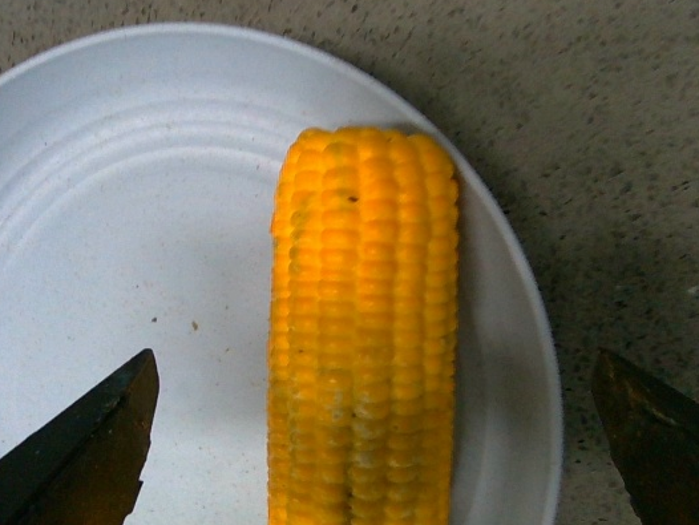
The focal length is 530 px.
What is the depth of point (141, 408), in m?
0.092
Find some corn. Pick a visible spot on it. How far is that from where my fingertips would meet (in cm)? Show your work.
Where the fingertips would meet: pixel (364, 363), depth ~ 10.0 cm
Corn: pixel (364, 221), depth ~ 11.7 cm
Ahead = object depth - fingertip depth = 11.7 - 10.0 = 1.7 cm
Right of the fingertips ~ 0.1 cm
Down from the fingertips ~ -2.8 cm
Straight-line distance = sqrt(ahead**2 + right**2 + down**2) = sqrt(1.7**2 + 0.1**2 + (-2.8)**2) = 3.3 cm
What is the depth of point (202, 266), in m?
0.172
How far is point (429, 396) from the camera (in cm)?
12.1
